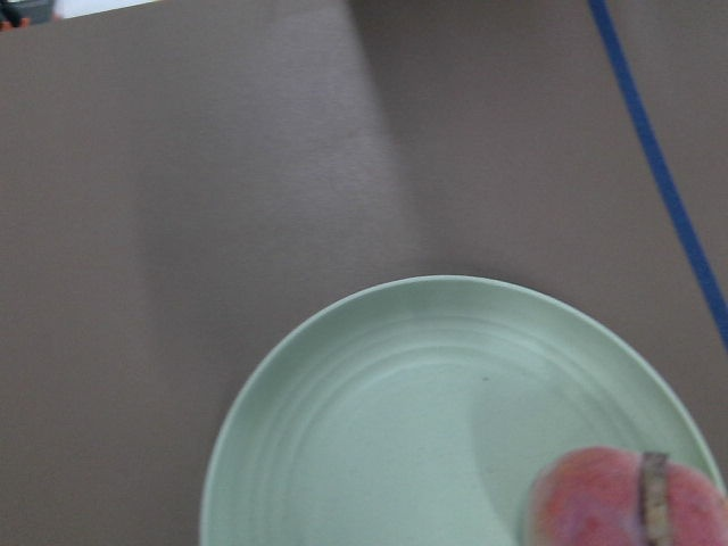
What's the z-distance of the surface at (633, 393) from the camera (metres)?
0.243
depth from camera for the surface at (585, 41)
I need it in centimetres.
31.4
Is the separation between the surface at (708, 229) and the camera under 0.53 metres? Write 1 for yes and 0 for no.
1
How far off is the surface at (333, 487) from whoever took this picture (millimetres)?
249
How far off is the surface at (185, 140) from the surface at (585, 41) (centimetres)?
24.3
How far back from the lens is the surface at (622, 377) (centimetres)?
24.5
